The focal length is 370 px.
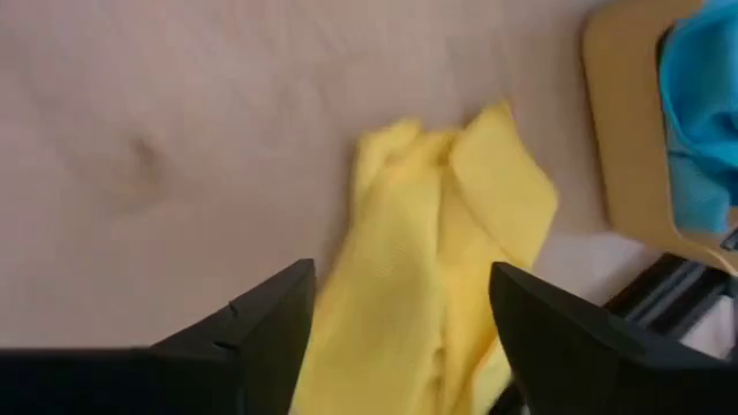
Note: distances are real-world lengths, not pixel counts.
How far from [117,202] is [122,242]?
15mm

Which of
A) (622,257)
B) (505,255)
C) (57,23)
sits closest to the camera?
(57,23)

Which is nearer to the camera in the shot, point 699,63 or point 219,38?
point 219,38

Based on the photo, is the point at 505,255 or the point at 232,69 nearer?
the point at 232,69

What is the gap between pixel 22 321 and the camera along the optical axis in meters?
0.128

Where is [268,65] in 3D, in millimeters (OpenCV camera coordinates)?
(-45, -63, 163)

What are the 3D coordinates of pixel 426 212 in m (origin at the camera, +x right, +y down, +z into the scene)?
(0.026, 0.002, 0.181)

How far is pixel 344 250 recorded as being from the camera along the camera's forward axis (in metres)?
0.177

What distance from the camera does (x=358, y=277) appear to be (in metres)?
0.172

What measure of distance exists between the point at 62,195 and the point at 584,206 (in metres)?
0.299

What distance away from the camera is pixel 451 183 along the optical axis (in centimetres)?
19.4

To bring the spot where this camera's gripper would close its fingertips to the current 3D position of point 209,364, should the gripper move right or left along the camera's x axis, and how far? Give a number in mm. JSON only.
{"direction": "left", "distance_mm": 32}

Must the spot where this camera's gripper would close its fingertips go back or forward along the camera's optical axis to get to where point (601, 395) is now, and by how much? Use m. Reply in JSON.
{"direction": "back", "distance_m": 0.046}

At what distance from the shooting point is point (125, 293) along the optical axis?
142 mm

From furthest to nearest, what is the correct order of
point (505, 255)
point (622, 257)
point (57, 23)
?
1. point (622, 257)
2. point (505, 255)
3. point (57, 23)

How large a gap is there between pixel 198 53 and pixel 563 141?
0.755 feet

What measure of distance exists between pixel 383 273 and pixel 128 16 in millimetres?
144

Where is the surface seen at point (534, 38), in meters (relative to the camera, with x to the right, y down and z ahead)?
(0.105, -0.110, 0.240)

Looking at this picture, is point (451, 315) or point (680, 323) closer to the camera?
point (451, 315)

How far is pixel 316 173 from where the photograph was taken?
175 mm

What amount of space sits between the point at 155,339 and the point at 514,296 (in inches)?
5.37

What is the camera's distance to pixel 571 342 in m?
0.070

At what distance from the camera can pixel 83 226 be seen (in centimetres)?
13.4

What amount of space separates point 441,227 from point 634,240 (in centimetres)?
19.5

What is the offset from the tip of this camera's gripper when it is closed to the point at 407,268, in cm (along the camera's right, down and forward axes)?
(0.6, 0.9, 6.6)

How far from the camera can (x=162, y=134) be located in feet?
0.475

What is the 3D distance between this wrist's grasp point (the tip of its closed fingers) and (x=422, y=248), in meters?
0.069
